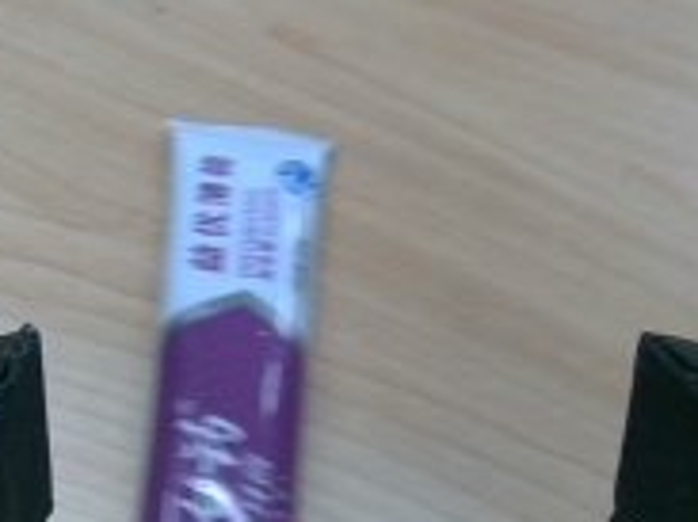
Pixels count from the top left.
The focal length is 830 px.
(1) What distance is there between point (394, 302) and the tube at pixel (226, 481)?
Solution: roughly 0.075m
(2) What distance is there between point (36, 47) and point (432, 161)?
Solution: roughly 0.124m
(3) What distance is there between point (600, 436) and point (554, 184)?
Solution: roughly 0.078m
(4) What distance is there between point (543, 17) and point (97, 161)?
Solution: roughly 0.158m
(5) Tell me the distance between the camera and point (554, 184).
Solution: roughly 0.253m
